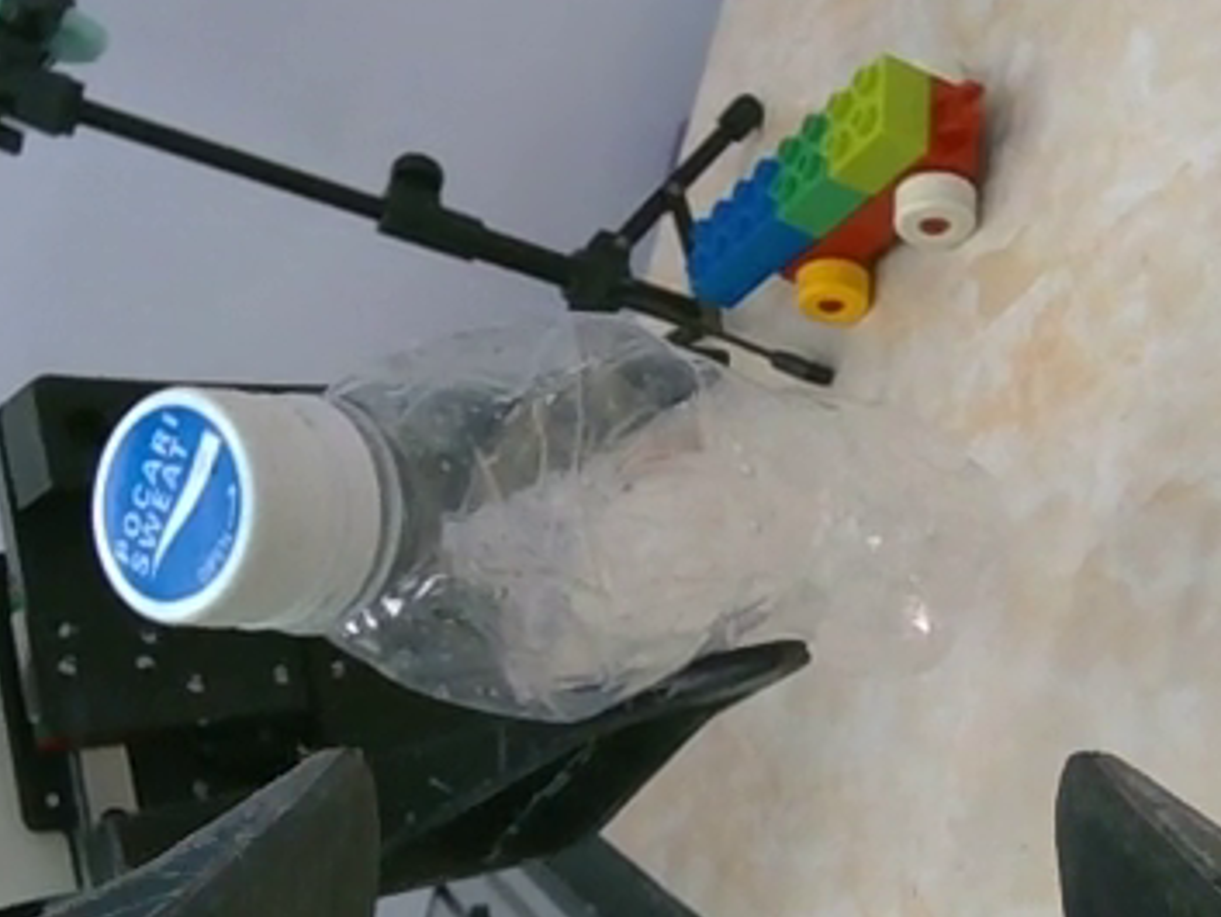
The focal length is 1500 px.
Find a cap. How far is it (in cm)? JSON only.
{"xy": [243, 531], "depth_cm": 17.6}
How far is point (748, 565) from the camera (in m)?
0.247
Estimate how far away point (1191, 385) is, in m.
0.393
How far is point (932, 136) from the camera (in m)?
0.491
